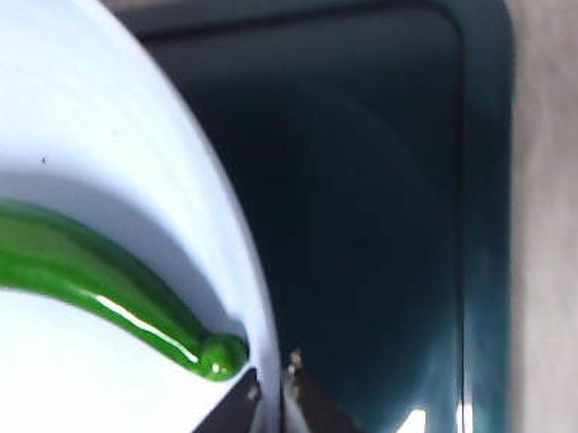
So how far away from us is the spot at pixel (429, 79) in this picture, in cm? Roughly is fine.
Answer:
19 centimeters.
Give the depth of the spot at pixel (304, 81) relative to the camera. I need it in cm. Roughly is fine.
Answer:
20 centimeters.
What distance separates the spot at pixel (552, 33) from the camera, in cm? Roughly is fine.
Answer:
18 centimeters.
